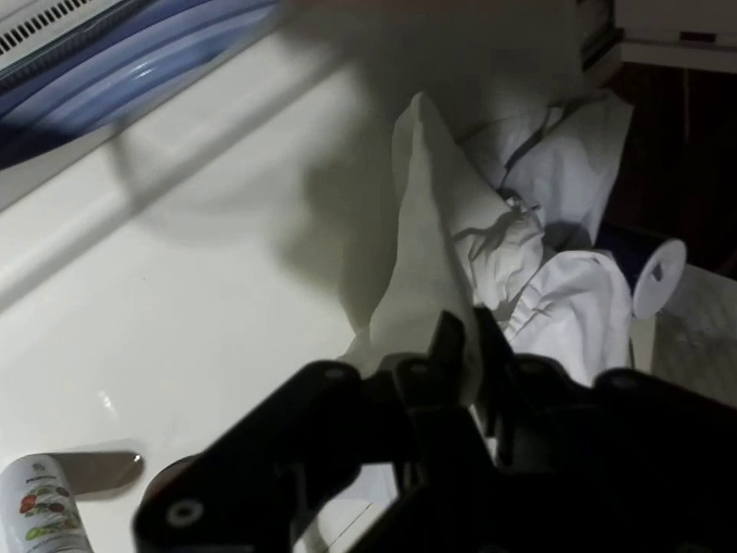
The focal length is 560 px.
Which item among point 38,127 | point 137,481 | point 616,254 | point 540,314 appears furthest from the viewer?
point 38,127

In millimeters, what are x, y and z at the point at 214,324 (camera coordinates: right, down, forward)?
(-116, 36, 420)

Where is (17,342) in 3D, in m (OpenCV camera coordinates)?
(-0.217, 0.041, 0.343)

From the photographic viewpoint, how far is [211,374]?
1.427 ft

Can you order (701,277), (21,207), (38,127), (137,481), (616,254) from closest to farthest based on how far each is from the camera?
(21,207) < (137,481) < (616,254) < (38,127) < (701,277)

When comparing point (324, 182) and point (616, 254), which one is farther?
point (616, 254)

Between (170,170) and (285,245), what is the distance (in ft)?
0.326

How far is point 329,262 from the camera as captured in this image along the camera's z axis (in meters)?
0.465

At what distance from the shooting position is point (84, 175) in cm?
37.1

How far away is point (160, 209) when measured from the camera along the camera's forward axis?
0.373 metres

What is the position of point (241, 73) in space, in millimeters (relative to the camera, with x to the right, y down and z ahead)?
(-92, -146, 405)

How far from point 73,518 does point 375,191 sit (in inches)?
12.21

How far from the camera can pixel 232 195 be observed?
0.398m

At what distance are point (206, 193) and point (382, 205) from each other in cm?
14.9

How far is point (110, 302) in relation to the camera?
0.368 m

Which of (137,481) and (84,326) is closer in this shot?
(84,326)

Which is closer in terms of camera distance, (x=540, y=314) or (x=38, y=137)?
(x=540, y=314)

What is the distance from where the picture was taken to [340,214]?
0.452 m

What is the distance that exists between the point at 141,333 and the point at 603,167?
0.427 meters

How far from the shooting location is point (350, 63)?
425 millimetres

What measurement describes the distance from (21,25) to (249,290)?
1.600 ft

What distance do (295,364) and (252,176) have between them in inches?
6.58

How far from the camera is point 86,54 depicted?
34.28 inches
